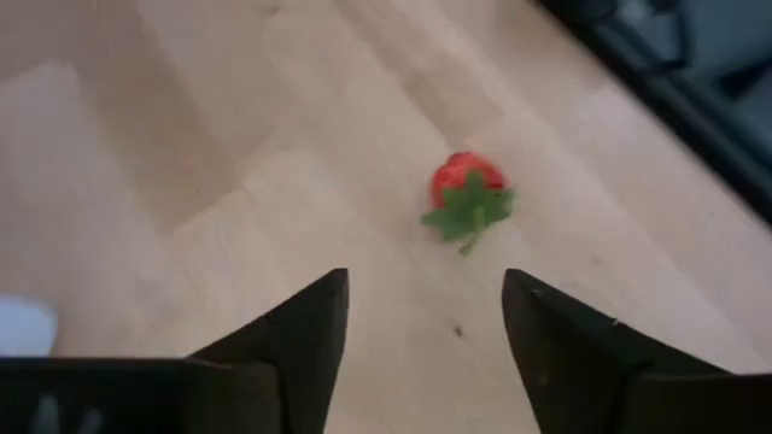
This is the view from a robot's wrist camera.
From the tips of the fingers, how far forward along the approach axis is the red toy strawberry @ x=473, y=197, in m? A rough figure will do. Tell me briefly.
0.05 m.
Work out whether, in its camera frame, the gripper shifts up or down to point straight at the red toy strawberry @ x=473, y=197. Tell me briefly.
Up, in its own frame.
What's the sideways correction so the jaws line up with the red toy strawberry @ x=473, y=197, in m? A rough figure will do. Tell me briefly.
Probably 0.02 m to the right.
